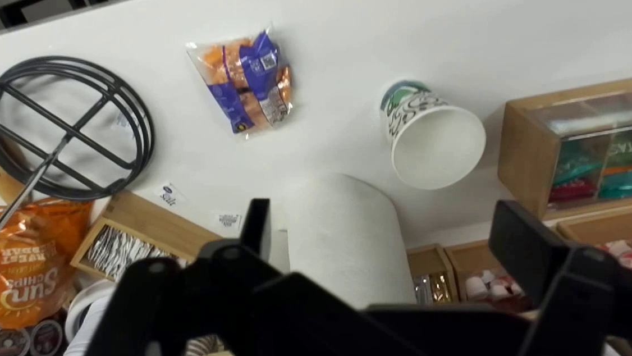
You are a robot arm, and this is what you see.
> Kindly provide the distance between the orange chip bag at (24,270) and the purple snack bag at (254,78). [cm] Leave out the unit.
33.8
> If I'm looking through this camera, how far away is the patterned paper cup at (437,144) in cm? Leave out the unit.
41.1
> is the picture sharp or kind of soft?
it's a bit soft and low-res, so small print is hard to read.
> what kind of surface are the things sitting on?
they're on a plain white tabletop or counter.
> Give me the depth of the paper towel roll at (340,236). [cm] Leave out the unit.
43.9
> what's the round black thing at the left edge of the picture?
it's part of a black wire rack or stand made of stacked rings with crossing bars.
